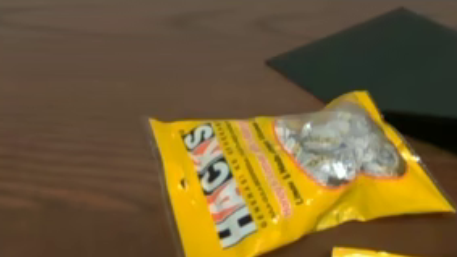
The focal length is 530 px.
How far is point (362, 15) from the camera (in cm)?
56.0
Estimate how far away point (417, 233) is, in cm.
30.8
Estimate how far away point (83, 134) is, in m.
0.378
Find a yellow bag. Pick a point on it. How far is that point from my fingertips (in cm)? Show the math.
Where the fingertips would meet: pixel (209, 249), depth ≈ 9.5 cm
Yellow bag: pixel (291, 168), depth ≈ 30.5 cm
Ahead = object depth - fingertip depth = 30.5 - 9.5 = 21.0 cm
Right of the fingertips ≈ 4.6 cm
Down from the fingertips ≈ 2.7 cm
Total distance = √(ahead² + right² + down²) = √(21.0² + 4.6² + 2.7²) = 21.7 cm
